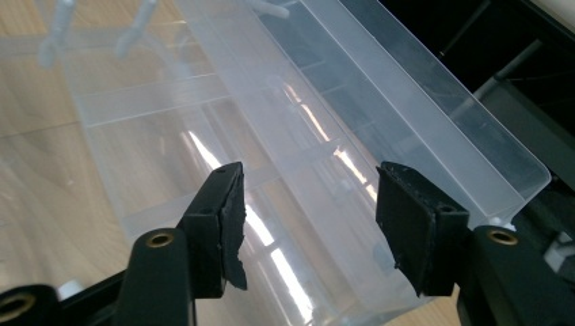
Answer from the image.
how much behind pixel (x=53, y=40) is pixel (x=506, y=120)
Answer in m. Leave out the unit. 0.959
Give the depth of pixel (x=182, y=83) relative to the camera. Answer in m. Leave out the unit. 0.388
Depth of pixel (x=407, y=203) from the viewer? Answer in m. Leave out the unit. 0.082
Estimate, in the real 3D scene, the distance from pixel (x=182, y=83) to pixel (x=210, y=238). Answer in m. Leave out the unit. 0.361
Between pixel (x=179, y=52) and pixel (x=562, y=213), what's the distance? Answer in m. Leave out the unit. 1.939
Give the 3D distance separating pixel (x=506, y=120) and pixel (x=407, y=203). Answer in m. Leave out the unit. 1.587
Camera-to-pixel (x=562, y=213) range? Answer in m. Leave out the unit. 1.496
